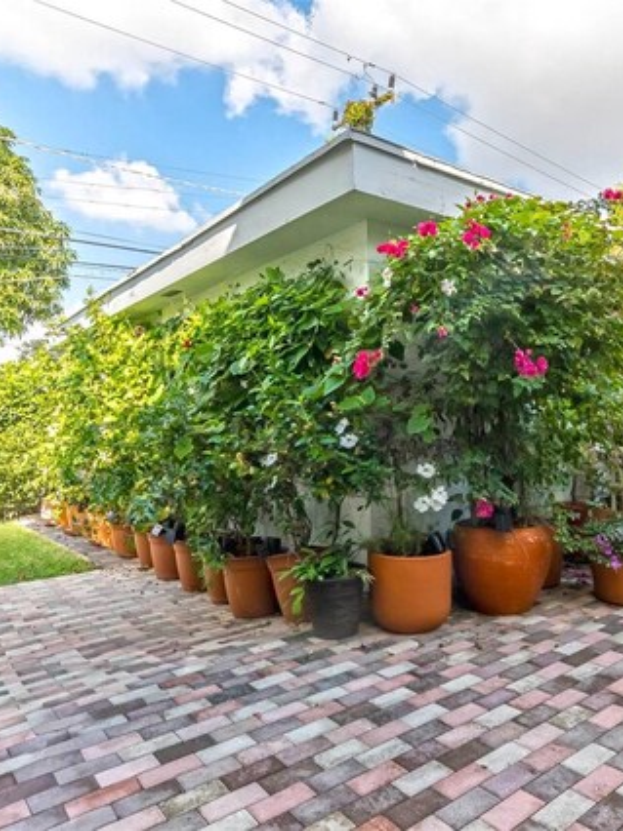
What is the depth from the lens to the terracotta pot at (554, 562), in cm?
424.2
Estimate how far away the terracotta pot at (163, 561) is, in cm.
494.9
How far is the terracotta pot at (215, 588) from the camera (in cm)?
409.4
